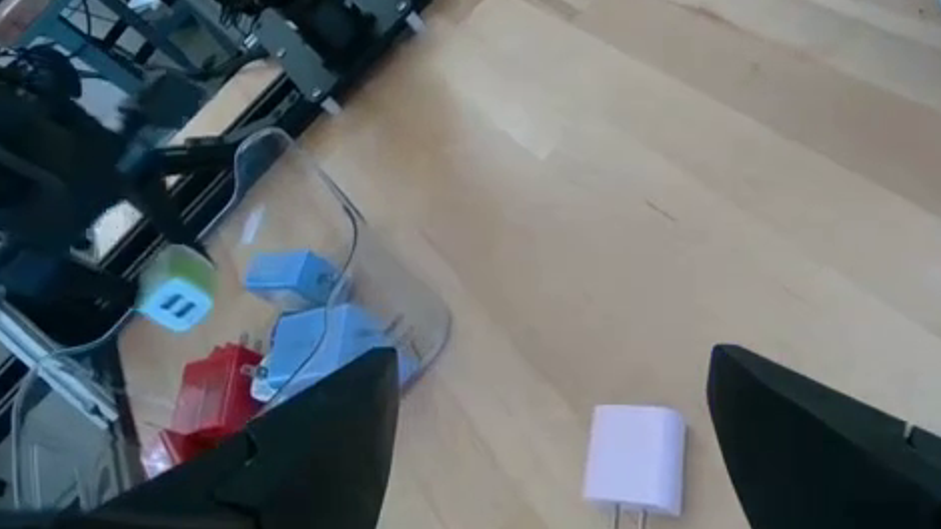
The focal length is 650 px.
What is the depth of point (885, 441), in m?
0.071
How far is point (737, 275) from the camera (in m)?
0.334
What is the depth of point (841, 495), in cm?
7.2
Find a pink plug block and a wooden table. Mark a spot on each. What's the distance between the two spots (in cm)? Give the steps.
Pink plug block: pixel (639, 459), depth: about 29.0 cm
Wooden table: pixel (763, 169), depth: about 35.4 cm
Difference across the image: about 16.2 cm
Depth difference = 35.4 - 29.0 = 6.4 cm
Distance = sqrt(difference across the image^2 + depth difference^2) = sqrt(16.2^2 + 6.4^2) = 17.4 cm
